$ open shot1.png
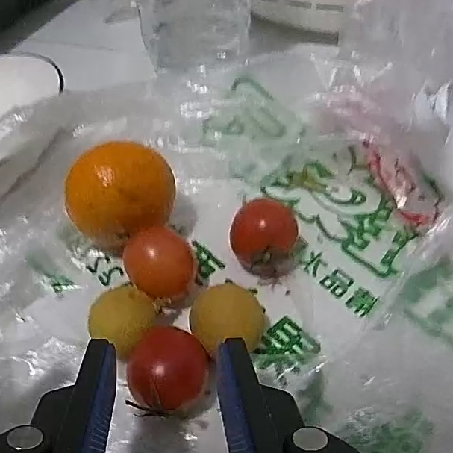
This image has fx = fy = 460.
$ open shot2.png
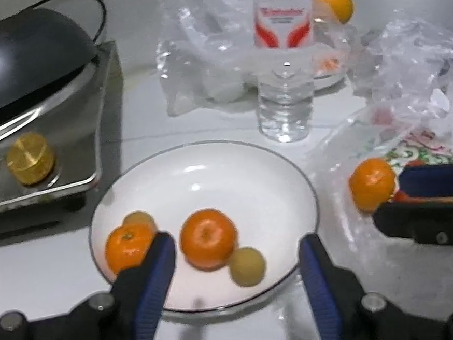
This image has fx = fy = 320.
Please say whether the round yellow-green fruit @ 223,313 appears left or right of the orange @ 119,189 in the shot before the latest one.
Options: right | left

right

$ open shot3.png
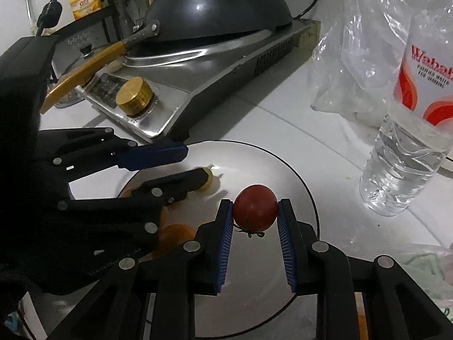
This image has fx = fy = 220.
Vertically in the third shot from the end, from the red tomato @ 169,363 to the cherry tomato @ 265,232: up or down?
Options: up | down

up

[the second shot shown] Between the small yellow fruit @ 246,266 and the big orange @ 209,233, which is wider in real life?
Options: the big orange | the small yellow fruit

the big orange

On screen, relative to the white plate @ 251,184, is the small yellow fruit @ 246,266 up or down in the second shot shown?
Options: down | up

down

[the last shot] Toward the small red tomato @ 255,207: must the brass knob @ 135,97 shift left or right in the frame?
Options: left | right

right

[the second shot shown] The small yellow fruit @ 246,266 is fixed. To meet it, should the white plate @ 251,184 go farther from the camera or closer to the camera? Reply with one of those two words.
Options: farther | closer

closer

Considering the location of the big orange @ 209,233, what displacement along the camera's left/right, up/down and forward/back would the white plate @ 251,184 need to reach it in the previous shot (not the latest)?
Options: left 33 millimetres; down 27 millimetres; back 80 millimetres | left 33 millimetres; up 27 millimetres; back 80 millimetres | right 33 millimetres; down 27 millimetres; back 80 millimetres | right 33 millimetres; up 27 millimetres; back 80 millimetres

left 33 millimetres; down 27 millimetres; back 80 millimetres

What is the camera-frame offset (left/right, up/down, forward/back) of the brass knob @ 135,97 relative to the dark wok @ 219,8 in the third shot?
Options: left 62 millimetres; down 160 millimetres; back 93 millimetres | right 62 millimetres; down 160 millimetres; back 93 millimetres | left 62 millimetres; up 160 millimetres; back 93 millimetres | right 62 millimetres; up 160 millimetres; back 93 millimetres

left 62 millimetres; down 160 millimetres; back 93 millimetres

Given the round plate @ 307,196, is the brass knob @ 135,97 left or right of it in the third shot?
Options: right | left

left

